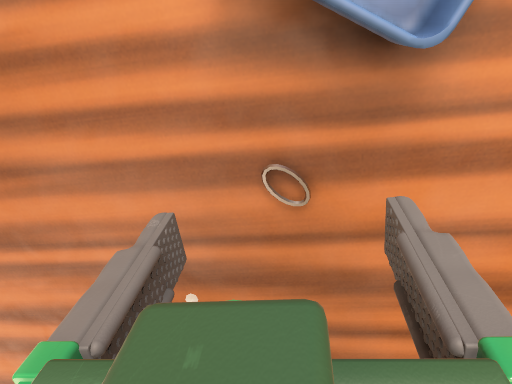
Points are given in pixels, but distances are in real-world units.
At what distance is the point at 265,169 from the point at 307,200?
1.28 inches

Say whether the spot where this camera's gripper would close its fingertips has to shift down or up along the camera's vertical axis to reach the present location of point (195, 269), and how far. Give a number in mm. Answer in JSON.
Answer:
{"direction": "down", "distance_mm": 38}

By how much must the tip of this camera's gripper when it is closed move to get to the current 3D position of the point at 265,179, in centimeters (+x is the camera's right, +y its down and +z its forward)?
(-0.5, -2.6, 4.5)

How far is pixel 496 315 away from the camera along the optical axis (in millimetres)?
83

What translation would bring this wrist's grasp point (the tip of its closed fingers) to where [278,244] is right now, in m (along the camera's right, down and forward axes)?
(0.005, 0.017, 0.070)

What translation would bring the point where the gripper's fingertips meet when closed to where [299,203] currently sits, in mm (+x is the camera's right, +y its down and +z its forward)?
(16, -11, 50)

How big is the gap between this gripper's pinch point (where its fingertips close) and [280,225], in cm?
6.3

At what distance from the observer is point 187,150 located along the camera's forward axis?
0.203 meters

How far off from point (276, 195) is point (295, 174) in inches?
0.71

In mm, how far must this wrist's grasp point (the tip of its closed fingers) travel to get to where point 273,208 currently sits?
58

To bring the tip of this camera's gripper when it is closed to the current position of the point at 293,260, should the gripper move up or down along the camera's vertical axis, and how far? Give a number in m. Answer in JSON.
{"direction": "down", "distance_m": 0.029}

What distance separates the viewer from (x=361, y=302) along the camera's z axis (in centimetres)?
24.3

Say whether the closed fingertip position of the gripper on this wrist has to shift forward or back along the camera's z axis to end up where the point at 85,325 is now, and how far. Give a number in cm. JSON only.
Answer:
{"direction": "back", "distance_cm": 5.9}

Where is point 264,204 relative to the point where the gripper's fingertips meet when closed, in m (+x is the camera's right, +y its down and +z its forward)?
(-0.005, -0.010, 0.057)

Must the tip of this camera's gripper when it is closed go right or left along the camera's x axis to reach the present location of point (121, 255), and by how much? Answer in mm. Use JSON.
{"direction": "left", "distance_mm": 62}

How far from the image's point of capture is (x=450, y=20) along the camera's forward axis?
0.130 meters

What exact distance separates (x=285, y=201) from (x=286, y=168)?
0.022m

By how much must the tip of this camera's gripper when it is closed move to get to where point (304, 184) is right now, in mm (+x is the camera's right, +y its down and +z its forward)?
(19, -23, 44)

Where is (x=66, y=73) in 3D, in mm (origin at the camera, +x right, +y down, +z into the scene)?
(-107, -67, 189)

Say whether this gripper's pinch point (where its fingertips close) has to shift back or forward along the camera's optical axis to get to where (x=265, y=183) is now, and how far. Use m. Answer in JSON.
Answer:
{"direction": "forward", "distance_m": 0.047}
